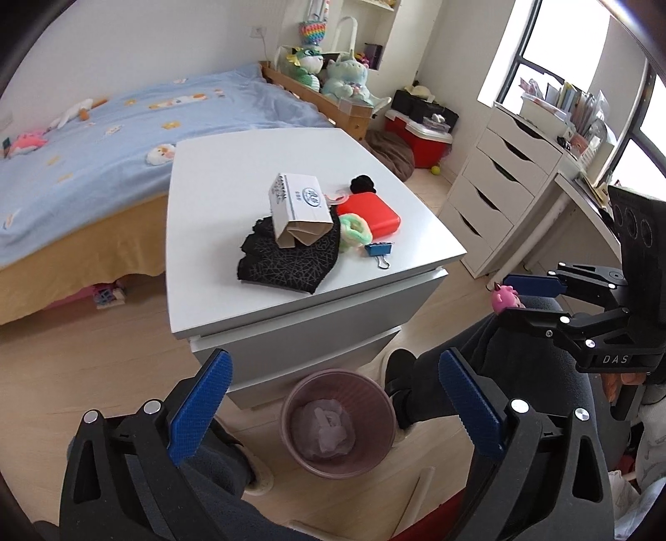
the depth at the point @ (363, 183)? Tell me briefly.
I'd estimate 32.2cm.
Check whether the white table @ (217, 183) lies at a greater depth than the spot at (477, 243). (yes/no)
No.
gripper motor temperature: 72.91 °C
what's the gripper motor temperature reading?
the gripper motor is reading 72.91 °c.
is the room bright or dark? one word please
bright
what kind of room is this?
it looks like a bedroom with a wood-look floor.
Answer this for the image: the white box @ (298, 210) closer to the camera than the mauve trash bin @ (338, 423)? (yes/no)
Yes.
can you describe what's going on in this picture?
two black gripper arms with blue pads reach into a bedroom, in front of a white cabinet with a small pile of things on top. there's a bed with light blue bedding on the left, and a white drawer unit and desk by the windows on the right. a round bin sits on the floor in front of the cabinet, and someone's legs are visible around it.
